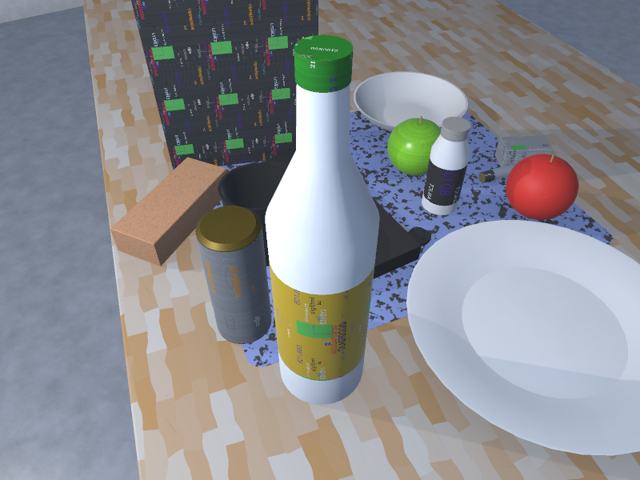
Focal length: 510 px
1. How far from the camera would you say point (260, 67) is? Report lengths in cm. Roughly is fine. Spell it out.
sixty centimetres
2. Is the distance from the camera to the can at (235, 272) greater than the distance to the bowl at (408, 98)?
nope
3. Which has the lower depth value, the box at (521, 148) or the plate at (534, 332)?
the plate
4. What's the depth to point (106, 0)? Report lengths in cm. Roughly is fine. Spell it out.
one hundred eleven centimetres
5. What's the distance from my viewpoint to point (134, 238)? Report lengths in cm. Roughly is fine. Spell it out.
fifty-four centimetres
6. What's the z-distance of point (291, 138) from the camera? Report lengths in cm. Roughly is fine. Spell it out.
sixty-eight centimetres
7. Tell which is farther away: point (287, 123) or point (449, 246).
point (287, 123)
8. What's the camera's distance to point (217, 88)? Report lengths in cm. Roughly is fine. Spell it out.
sixty-one centimetres
